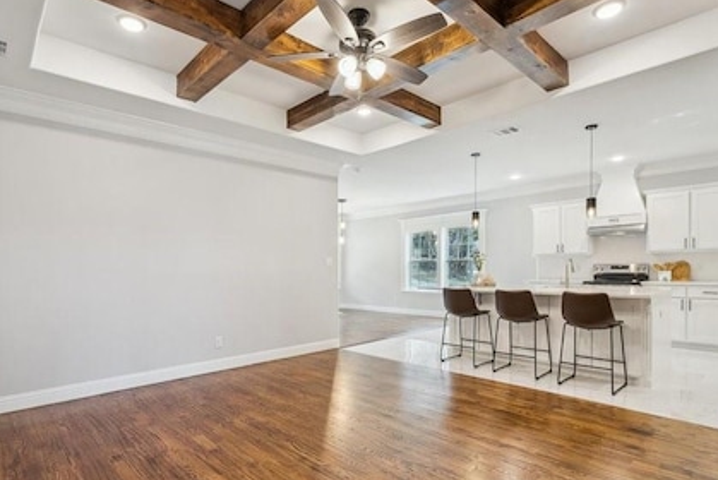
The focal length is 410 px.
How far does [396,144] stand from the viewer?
5.29 m

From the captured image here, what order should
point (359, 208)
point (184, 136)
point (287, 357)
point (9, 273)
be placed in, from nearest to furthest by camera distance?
point (9, 273) < point (184, 136) < point (287, 357) < point (359, 208)

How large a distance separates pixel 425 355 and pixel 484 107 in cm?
311

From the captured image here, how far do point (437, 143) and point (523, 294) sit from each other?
2122 millimetres

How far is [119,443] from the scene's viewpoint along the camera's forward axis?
8.66ft

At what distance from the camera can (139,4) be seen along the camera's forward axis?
100.0 inches

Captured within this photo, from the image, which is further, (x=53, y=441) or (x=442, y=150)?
(x=442, y=150)

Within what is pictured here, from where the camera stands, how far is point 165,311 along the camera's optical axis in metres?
4.29

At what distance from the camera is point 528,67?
344 centimetres

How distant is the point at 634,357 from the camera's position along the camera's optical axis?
4127mm

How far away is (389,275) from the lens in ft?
34.8

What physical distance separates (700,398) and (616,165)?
3.90 meters

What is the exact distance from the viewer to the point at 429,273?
990cm

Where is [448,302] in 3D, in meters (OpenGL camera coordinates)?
(1.11, -0.82, -5.15)

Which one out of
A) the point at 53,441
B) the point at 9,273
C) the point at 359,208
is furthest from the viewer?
the point at 359,208

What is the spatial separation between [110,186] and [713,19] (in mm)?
5114

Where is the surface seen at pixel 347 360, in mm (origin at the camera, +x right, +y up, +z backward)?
(-166, -1587, -5140)

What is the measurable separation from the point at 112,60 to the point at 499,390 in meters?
4.56

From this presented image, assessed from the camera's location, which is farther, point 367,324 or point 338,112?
point 367,324

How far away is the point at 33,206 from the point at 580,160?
6702mm

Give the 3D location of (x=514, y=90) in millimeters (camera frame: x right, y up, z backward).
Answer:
(1485, 1408, -4142)

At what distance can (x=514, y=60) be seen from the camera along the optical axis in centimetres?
331

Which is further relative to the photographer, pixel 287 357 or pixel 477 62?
pixel 287 357
